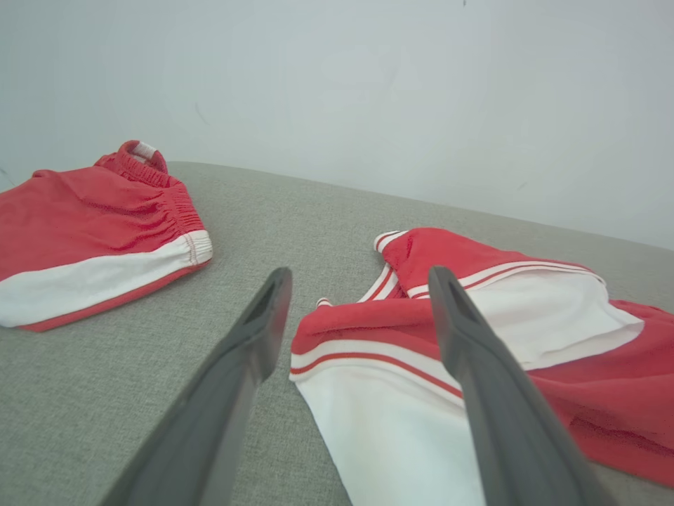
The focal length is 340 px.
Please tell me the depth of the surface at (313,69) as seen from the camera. 0.560 metres
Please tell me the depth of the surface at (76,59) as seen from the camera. 0.611 metres
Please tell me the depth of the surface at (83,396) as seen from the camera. 0.188 metres
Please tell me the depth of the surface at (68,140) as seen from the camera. 0.694 metres
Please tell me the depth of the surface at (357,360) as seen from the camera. 0.201 metres
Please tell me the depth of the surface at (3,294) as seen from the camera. 0.218 metres
